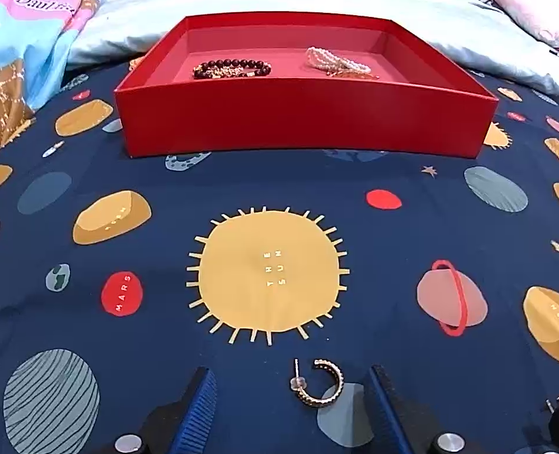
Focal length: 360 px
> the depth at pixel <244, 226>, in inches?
about 6.7 inches
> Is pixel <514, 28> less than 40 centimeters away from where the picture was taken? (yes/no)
no
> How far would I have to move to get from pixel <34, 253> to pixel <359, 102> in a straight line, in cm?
about 20.2 centimeters
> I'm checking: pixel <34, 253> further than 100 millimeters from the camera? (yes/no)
yes
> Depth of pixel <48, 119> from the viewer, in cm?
about 28.8 centimeters
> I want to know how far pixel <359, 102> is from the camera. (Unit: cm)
about 20.2 centimeters
